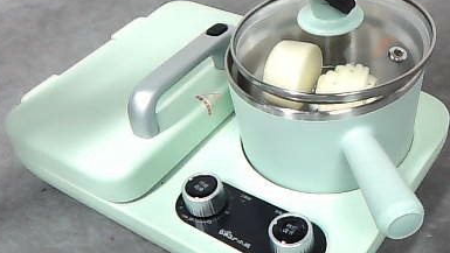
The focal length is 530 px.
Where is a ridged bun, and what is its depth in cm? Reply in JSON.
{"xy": [346, 81], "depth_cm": 42.2}
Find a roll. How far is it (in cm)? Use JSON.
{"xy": [290, 63], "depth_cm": 42.9}
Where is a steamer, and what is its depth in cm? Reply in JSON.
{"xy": [299, 147], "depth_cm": 39.2}
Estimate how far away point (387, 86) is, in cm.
36.3
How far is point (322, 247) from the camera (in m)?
0.39
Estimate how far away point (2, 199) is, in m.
0.54
